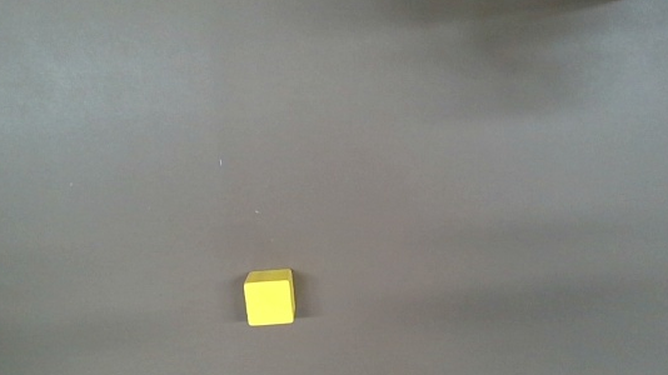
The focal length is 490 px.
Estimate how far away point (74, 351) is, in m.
0.590
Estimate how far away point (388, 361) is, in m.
0.582
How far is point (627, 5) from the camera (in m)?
0.488
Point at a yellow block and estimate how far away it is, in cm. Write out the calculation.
Pixel: (270, 298)
Opposite edges: (244, 299), (296, 295)
Size in pixels = sqrt((296 - 244)^2 + (299 - 295)^2) = 52 px
Real size ≈ 5.6 cm
Depth = focal length * real size / size in pixels = 490 * 5.6 / 52 = 52.8 cm
